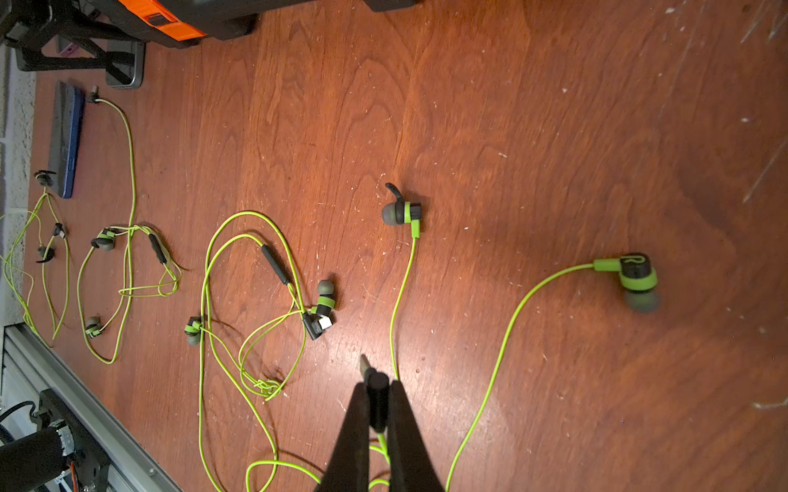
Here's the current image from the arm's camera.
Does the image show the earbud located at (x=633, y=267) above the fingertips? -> Yes.
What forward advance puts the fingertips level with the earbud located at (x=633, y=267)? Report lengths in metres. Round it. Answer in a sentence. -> Along the tool axis, the earbud located at (x=633, y=267) sits beyond the tool tip by 0.04 m.
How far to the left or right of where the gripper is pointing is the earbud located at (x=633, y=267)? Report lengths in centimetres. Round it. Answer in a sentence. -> The lateral offset of the earbud located at (x=633, y=267) from the gripper fingertips is 11 cm to the right.
